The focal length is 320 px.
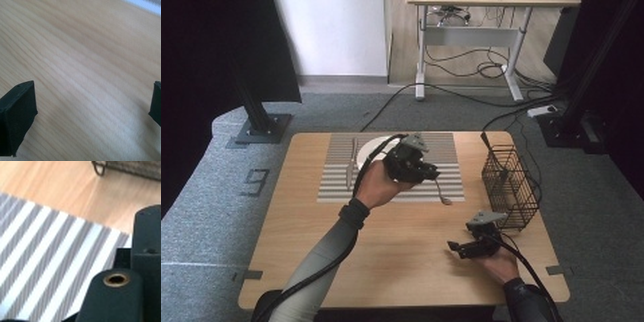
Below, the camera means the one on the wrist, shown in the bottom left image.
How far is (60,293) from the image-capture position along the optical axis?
0.341 metres

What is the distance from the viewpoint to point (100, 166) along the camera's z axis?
409 mm

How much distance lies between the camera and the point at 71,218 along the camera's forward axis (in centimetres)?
38.7

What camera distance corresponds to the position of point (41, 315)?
0.333 m

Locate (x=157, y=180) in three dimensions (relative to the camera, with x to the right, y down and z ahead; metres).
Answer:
(0.096, -0.077, 0.386)

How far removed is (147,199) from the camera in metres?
0.381

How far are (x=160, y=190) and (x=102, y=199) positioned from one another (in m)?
0.073

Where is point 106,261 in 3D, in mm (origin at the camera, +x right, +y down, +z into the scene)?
(29, 22, 348)

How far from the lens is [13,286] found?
14.04 inches

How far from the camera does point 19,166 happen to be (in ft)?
1.466

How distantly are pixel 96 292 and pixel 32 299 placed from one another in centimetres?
28.0

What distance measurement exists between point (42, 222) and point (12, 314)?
0.360ft

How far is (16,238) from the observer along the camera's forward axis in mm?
387

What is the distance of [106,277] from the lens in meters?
0.078

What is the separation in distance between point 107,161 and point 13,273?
0.181m

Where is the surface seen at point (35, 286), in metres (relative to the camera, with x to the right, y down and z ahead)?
(-0.044, 0.047, 0.351)
